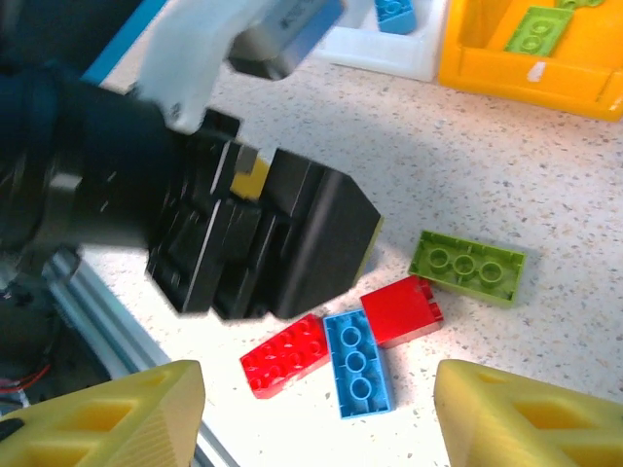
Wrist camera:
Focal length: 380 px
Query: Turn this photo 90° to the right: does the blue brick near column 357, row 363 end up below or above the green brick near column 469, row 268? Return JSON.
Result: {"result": "above"}
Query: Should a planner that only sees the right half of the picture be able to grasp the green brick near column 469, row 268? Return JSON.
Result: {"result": "yes"}
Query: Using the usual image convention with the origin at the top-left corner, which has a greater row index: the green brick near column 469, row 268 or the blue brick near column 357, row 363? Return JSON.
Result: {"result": "the blue brick"}
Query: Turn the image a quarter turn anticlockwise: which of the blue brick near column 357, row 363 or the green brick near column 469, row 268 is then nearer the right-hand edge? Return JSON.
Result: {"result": "the blue brick"}
